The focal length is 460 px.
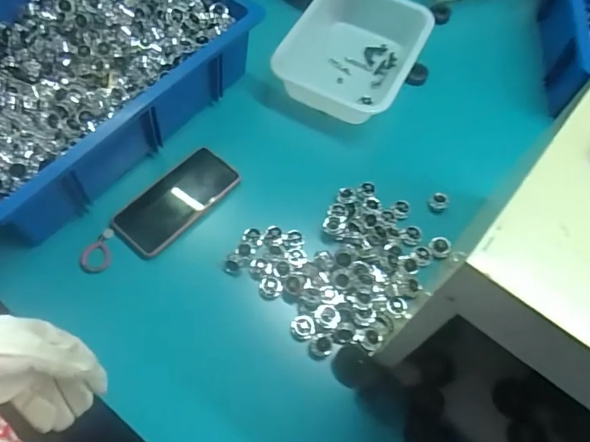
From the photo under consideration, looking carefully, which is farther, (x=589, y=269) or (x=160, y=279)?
(x=160, y=279)

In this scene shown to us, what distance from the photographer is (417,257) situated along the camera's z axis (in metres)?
0.61

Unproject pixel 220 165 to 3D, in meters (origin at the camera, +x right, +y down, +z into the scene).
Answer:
(-0.105, -0.079, 0.649)

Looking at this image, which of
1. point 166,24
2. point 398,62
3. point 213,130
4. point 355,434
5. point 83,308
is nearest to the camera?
point 355,434

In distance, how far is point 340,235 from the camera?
61.4 centimetres

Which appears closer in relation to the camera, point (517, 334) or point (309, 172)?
point (517, 334)

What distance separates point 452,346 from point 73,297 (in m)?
0.48

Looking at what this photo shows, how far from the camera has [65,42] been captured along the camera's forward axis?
2.106 ft

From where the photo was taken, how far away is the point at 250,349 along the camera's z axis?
1.808 feet

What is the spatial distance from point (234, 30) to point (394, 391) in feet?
1.68

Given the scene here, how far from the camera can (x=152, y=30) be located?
0.65 m

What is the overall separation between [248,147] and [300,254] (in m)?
0.24

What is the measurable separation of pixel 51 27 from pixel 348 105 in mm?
449

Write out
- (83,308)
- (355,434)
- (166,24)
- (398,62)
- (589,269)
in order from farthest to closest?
(398,62)
(166,24)
(83,308)
(355,434)
(589,269)

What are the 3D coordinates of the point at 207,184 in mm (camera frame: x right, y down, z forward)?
(-122, -50, 634)

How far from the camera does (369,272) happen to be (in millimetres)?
582

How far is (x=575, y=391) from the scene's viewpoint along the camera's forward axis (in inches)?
13.06

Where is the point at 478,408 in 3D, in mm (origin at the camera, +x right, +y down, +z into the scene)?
(203, 209, 531)

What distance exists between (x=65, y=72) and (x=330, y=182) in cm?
43.5

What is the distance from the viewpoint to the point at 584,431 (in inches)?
20.22

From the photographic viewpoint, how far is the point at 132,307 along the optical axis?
60.0 cm

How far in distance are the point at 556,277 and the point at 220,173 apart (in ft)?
1.43

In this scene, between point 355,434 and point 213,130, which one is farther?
point 213,130
